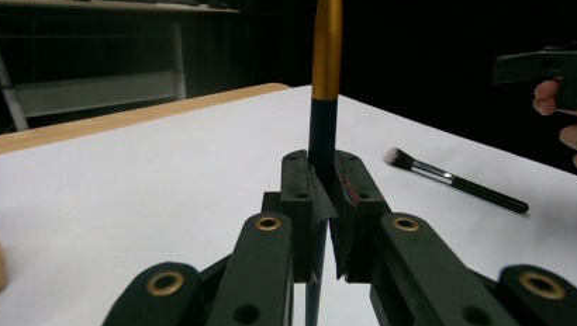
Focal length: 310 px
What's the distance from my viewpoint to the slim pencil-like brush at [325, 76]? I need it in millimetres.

Around 95 millimetres.

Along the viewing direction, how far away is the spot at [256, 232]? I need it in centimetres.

Around 6.9 centimetres.

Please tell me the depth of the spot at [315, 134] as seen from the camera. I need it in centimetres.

Around 10.3 centimetres.

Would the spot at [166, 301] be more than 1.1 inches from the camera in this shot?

Yes.

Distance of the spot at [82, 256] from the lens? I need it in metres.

Around 0.257 metres.

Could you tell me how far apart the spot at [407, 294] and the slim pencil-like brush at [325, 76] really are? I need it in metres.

Around 0.064 metres.

